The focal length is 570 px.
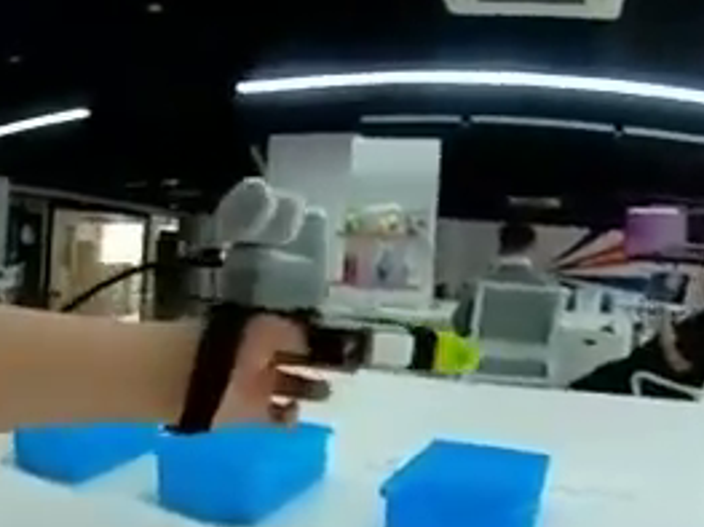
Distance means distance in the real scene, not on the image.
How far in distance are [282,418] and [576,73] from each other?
148.51 inches

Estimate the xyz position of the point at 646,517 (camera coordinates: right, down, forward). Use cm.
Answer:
(28.6, 24.5, 45.6)

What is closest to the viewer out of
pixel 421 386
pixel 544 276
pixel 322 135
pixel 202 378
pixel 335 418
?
pixel 202 378

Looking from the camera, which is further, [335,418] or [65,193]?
[65,193]

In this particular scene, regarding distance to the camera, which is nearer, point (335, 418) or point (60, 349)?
point (60, 349)

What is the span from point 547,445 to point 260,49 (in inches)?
143.86

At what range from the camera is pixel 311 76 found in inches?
160.69

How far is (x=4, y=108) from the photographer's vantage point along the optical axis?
172.56 inches

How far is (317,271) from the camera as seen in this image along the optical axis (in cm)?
32.5

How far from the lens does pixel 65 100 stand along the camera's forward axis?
4382 millimetres

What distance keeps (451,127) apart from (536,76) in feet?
4.910

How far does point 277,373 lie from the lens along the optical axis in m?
0.328

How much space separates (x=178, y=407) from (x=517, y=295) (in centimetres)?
258.8

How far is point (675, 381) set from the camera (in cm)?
193.4

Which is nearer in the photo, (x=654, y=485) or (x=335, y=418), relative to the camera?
(x=654, y=485)

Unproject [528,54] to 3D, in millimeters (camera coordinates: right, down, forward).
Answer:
(1123, -1404, 3420)

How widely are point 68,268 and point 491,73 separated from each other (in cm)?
366.7

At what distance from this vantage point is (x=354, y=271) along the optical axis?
4367 mm

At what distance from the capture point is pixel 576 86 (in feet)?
11.654

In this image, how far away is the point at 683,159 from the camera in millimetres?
4562

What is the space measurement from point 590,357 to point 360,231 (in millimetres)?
2107

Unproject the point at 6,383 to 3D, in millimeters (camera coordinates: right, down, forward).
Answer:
(-173, 54, 238)

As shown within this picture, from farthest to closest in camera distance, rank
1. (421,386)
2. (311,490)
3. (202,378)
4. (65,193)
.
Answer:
(65,193)
(421,386)
(311,490)
(202,378)
